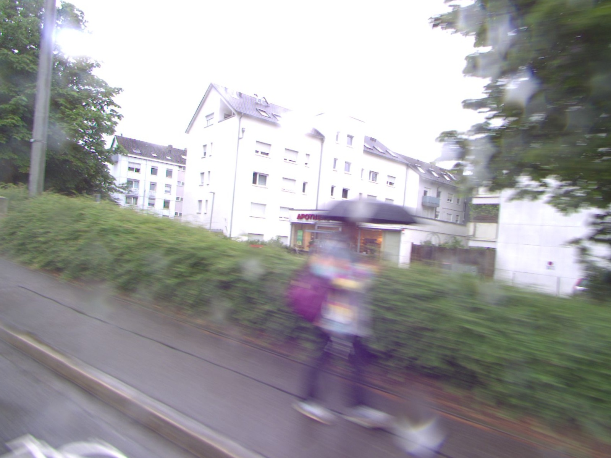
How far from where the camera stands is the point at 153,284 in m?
5.75

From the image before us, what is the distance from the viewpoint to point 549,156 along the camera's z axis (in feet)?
13.9

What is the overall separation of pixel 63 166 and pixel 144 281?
72.1 feet

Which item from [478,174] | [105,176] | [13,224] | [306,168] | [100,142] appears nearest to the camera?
[478,174]

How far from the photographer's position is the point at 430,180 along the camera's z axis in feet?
163

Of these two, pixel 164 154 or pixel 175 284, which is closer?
pixel 175 284

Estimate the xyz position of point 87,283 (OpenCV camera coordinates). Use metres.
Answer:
(-3.60, 0.87, 6.36)

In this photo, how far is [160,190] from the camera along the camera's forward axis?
69.6 metres

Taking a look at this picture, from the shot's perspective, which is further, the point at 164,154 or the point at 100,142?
the point at 164,154

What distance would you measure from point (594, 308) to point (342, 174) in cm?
3612

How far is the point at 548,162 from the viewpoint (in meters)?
4.25

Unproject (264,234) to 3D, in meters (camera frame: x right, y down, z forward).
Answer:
(-4.01, 0.52, 37.39)

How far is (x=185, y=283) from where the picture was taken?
17.7ft

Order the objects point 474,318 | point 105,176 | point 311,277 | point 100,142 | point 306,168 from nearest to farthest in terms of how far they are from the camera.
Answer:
point 311,277, point 474,318, point 100,142, point 105,176, point 306,168

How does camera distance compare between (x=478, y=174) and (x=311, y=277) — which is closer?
(x=311, y=277)

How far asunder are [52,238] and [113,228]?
5.32ft

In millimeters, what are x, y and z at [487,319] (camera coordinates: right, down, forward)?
(1750, 833, 3528)

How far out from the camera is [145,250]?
19.0 feet

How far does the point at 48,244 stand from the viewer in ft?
24.8

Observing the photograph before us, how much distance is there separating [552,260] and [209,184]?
30.6 metres

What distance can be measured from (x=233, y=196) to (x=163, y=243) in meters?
29.9

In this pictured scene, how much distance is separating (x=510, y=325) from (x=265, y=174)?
35.0 meters

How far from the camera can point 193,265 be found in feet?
17.6
